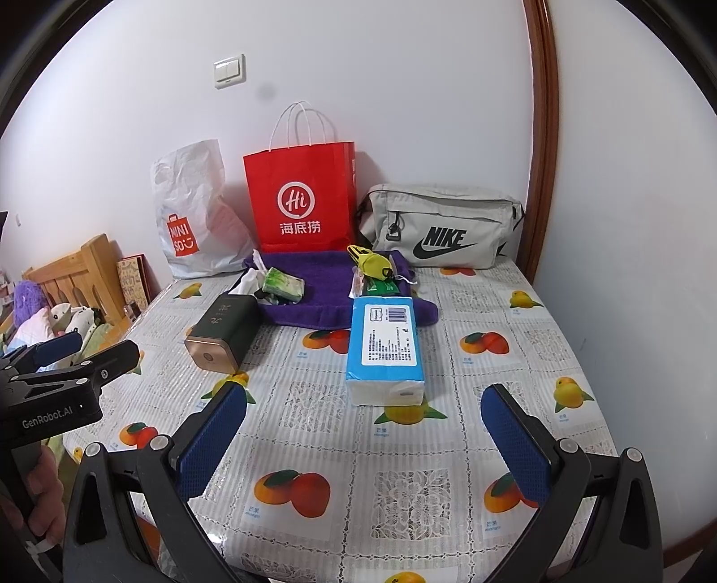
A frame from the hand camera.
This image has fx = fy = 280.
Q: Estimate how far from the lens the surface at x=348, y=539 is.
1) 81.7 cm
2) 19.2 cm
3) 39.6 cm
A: 2) 19.2 cm
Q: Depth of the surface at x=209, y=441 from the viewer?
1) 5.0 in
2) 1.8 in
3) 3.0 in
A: 3) 3.0 in
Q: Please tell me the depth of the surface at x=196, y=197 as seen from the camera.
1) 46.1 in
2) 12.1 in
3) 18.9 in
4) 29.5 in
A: 3) 18.9 in
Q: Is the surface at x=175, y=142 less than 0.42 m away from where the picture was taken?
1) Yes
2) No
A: 2) No
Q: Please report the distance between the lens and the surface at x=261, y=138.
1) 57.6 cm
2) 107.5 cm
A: 1) 57.6 cm
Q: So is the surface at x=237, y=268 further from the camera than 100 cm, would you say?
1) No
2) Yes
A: 1) No
